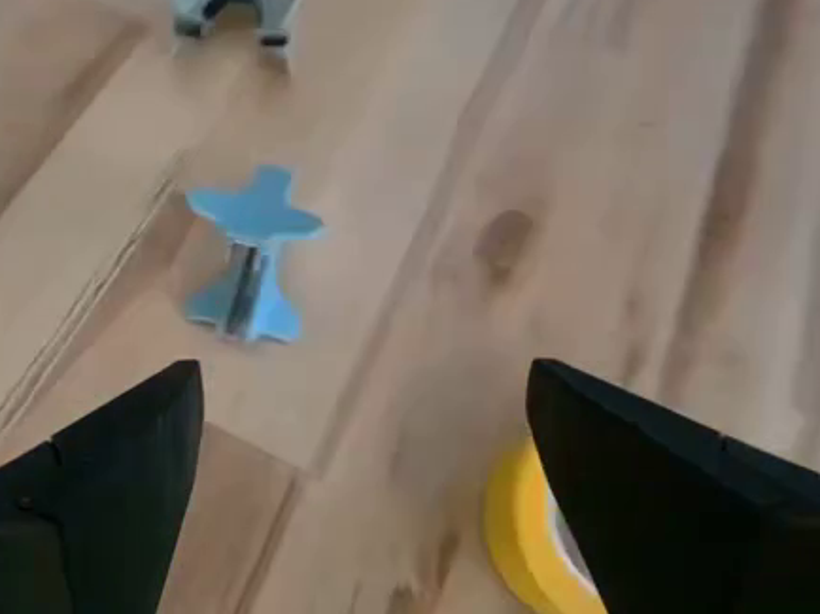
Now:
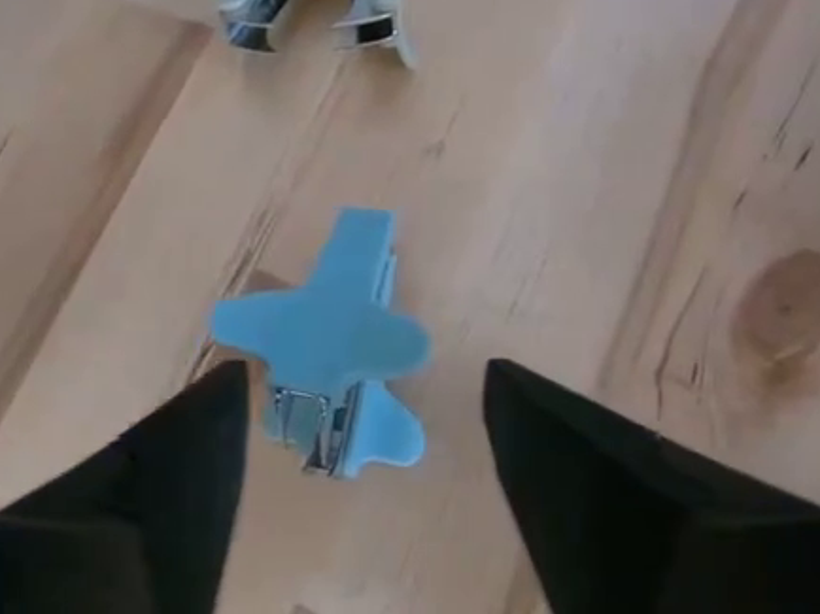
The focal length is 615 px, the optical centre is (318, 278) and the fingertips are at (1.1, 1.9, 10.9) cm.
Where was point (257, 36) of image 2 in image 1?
[197, 30]
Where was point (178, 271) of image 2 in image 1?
[113, 186]
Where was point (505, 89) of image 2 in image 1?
[349, 98]
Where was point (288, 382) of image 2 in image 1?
[237, 235]
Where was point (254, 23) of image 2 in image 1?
[198, 19]
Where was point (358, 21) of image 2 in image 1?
[267, 33]
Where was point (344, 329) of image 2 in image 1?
[272, 212]
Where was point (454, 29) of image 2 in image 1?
[320, 57]
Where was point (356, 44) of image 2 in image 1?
[260, 48]
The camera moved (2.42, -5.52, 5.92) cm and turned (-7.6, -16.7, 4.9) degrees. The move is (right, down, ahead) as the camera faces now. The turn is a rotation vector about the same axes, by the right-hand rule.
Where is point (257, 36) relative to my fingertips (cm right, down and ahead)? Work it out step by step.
Same point in image 1: (197, 30)
Lens distortion: small
Without the rotation = (197, 30) rotated by (7.6, 16.7, -4.9) degrees = (351, -61)
Disparity in y = -61 - 36 = -97 px
Pixels from centre = -61 - 278 = -339 px
Depth = (focal length * move down - pixels from centre * move ahead) / disparity = (615 * (-5.52) - (-339) * 5.92) / (-97) = (-3394.8 - (-2006.88)) / (-97) = -1387.92 / (-97) = 14.3 cm
Right of the camera = (x - centre x) * depth / focal length = (257 - 318) * 14.3 / 615 = -1.4 cm
Down from the camera = (y - centre y) * depth / focal length = (36 - 278) * 14.3 / 615 = -5.6 cm
From the fingertips = (right, down, depth) - fingertips = (-1.4, -5.6, 14.3) - (1.1, 1.9, 10.9) = (-2.5, -7.5, 3.4) cm
If I closed now, would that point be between the fingertips? no
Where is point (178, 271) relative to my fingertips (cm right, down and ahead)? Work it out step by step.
Same point in image 1: (113, 186)
Lens distortion: small
Without the rotation = (113, 186) rotated by (7.6, 16.7, -4.9) degrees = (286, 117)
Disparity in y = 117 - 271 = -154 px
Pixels from centre = 117 - 278 = -161 px
Depth = (focal length * move down - pixels from centre * move ahead) / disparity = (615 * (-5.52) - (-161) * 5.92) / (-154) = (-3394.8 - (-953.12)) / (-154) = -2441.68 / (-154) = 15.9 cm
Right of the camera = (x - centre x) * depth / focal length = (178 - 318) * 15.9 / 615 = -3.6 cm
Down from the camera = (y - centre y) * depth / focal length = (271 - 278) * 15.9 / 615 = -0.2 cm
From the fingertips = (right, down, depth) - fingertips = (-3.6, -0.2, 15.9) - (1.1, 1.9, 10.9) = (-4.7, -2.1, 5.0) cm
If I closed now, would that point be between the fingertips? no
